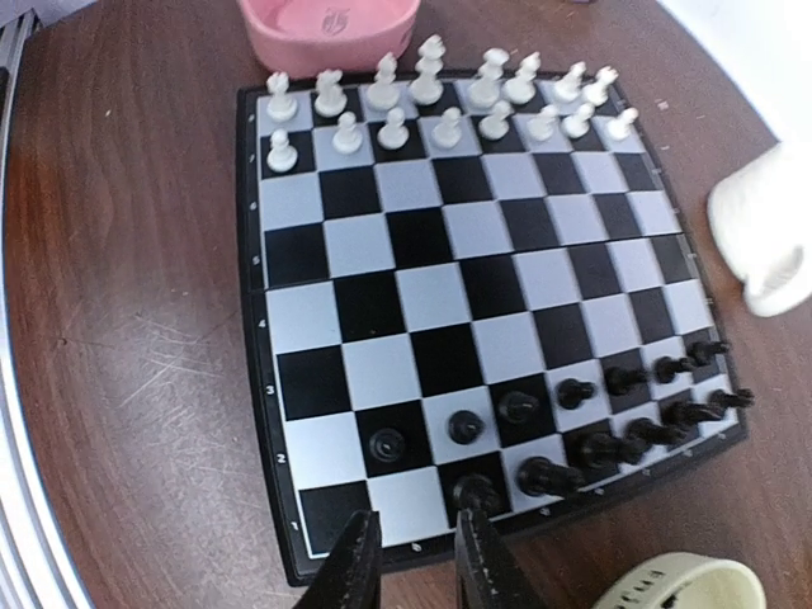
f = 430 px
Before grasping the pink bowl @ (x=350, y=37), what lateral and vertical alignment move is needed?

left 4.0cm, then up 14.4cm

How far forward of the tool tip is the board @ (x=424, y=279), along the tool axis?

13.6cm

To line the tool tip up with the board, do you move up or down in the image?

up

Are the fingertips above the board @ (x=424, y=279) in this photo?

no

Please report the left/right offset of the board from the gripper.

right 0.4cm

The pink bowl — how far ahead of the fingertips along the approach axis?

21.3cm

